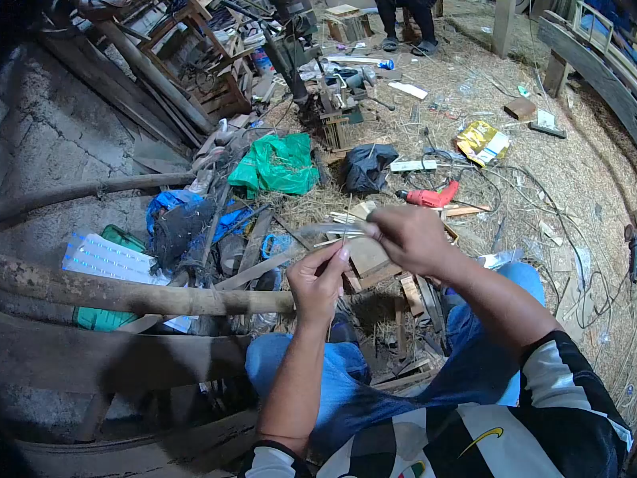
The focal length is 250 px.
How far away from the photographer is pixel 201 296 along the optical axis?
627 mm

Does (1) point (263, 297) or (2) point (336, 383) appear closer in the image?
(2) point (336, 383)

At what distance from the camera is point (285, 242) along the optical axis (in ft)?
3.229

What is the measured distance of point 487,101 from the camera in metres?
0.979

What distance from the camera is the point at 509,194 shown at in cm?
80.7

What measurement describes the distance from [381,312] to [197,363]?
69.0cm

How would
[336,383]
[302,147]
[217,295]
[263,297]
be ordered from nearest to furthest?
[336,383] < [217,295] < [263,297] < [302,147]

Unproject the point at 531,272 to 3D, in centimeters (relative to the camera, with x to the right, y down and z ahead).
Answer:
(39.1, 5.9, 32.4)

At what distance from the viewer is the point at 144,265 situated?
2.742 ft

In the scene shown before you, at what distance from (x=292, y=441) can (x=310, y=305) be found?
0.241 meters

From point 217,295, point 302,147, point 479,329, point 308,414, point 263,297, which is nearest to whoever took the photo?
point 308,414

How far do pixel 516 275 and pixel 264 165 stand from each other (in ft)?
3.016

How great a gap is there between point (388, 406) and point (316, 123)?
1107 mm

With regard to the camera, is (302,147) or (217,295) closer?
(217,295)

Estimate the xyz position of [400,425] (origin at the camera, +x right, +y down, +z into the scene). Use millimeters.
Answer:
(133, 317, 310)

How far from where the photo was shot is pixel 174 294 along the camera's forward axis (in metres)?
0.559

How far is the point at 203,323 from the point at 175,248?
1.064 feet

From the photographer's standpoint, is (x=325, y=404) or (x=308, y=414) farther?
(x=325, y=404)

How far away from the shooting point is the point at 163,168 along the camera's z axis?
1197mm

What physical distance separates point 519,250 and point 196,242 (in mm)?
1257

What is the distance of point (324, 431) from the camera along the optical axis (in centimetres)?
36.0

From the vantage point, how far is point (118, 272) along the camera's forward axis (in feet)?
2.399

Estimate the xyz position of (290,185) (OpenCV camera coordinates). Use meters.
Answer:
(-0.113, -0.212, 0.953)
